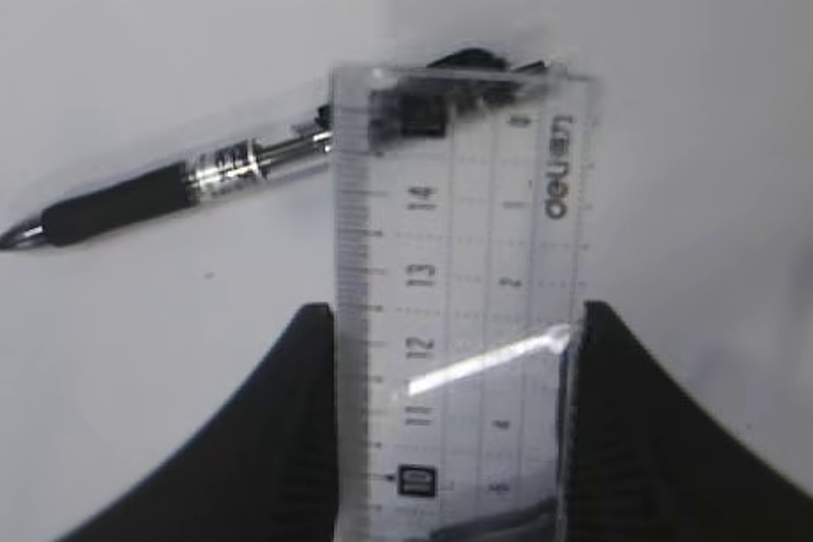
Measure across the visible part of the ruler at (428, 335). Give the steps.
True span ~ 3.0 cm
Edge pixels: (338, 335), (577, 335)
Apparent span = 577 - 338 = 239 px
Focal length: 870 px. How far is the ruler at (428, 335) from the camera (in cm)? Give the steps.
Depth = focal length * true span / apparent span = 870 * 3.0 / 239 = 10.9 cm
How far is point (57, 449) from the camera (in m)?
0.233
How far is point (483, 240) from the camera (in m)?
0.106
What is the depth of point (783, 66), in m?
0.212
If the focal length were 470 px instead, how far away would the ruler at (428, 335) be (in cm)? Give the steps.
Depth = focal length * true span / apparent span = 470 * 3.0 / 239 = 5.9 cm
